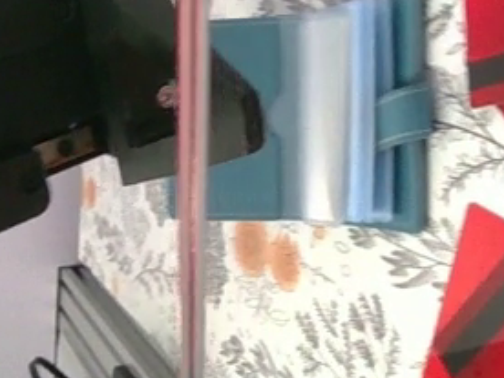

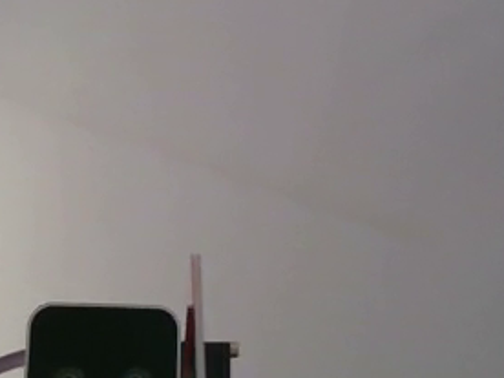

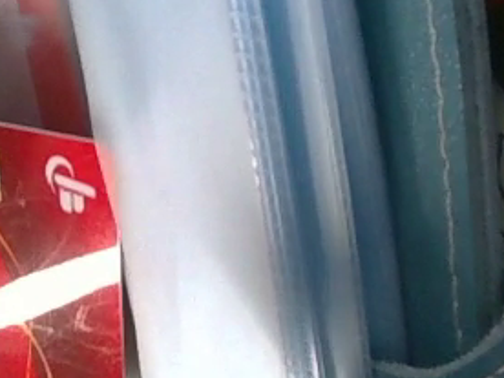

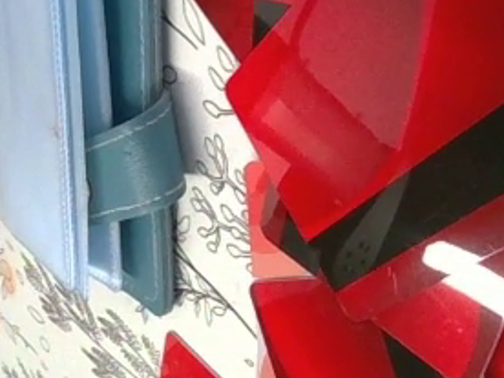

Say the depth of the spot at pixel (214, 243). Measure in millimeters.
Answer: ~188 millimeters
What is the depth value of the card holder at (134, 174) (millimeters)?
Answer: ~180 millimeters
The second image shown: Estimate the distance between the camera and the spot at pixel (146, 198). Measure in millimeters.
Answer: ~627 millimeters
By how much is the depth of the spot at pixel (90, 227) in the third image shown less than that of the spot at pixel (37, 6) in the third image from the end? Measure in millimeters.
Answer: 479 millimeters
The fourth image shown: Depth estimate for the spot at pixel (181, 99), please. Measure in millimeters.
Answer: ~180 millimeters
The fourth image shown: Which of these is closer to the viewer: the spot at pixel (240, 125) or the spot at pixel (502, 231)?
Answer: the spot at pixel (502, 231)
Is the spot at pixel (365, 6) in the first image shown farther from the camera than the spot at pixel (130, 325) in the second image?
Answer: yes
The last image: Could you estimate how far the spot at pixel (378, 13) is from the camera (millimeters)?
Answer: ~129 millimeters
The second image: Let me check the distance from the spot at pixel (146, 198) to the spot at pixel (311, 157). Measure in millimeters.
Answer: ~134 millimeters
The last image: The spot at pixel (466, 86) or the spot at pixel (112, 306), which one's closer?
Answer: the spot at pixel (466, 86)
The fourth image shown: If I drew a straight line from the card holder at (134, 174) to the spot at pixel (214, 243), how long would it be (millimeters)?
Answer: ~26 millimeters
